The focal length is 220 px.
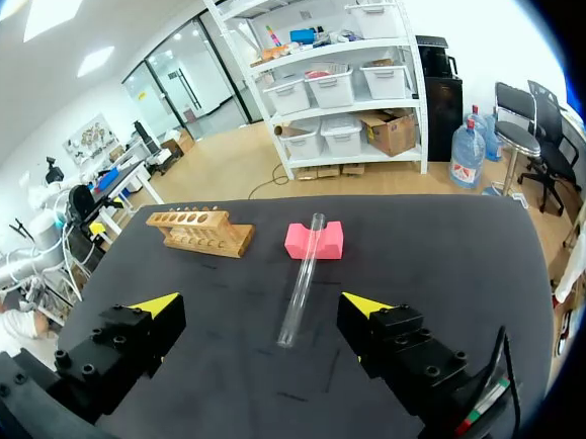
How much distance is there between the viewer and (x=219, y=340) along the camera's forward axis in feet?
0.87

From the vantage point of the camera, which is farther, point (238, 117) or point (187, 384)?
point (238, 117)

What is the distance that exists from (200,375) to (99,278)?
53.6 cm

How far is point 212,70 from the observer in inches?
118.04

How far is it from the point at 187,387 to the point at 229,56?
382.9 centimetres

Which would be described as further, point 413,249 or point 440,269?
point 413,249

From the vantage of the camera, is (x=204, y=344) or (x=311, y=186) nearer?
(x=204, y=344)

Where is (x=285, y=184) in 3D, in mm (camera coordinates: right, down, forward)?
(-60, -307, 1867)

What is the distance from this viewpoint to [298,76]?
4.371 ft

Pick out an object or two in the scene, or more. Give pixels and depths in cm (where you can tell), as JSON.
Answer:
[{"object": "pink block", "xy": [332, 243], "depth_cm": 28.9}, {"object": "test tube", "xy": [301, 279]}]

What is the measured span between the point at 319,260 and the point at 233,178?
2.12 metres

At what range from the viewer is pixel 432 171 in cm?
140.3

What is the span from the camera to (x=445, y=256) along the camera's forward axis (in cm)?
25.3

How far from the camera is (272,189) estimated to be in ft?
6.14

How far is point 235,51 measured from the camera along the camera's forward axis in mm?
1065

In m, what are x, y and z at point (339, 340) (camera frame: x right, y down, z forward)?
(0.061, 0.147, 0.229)

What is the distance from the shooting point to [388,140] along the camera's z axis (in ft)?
4.32

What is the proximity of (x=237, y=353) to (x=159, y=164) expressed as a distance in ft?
12.79
